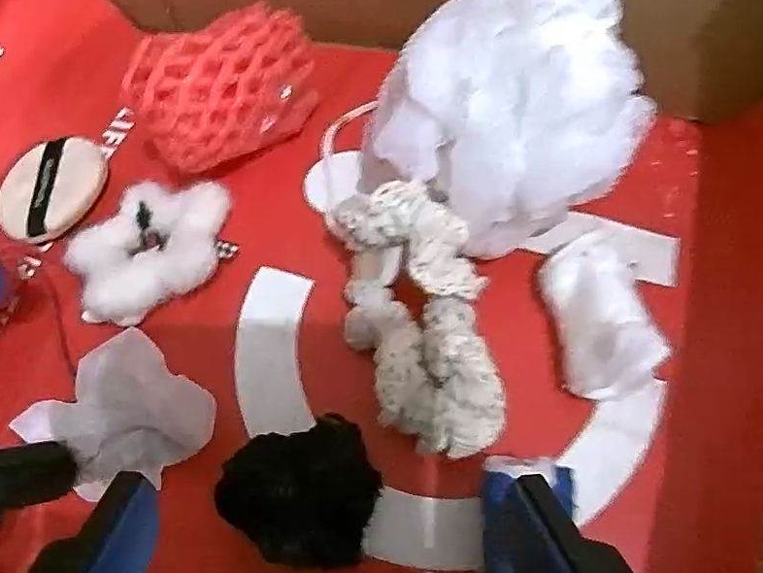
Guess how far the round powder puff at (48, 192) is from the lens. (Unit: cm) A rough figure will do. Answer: 23 cm
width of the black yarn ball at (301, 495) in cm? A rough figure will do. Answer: 4 cm
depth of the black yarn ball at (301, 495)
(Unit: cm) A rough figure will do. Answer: 14 cm
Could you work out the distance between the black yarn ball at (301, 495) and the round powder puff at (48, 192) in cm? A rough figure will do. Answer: 17 cm
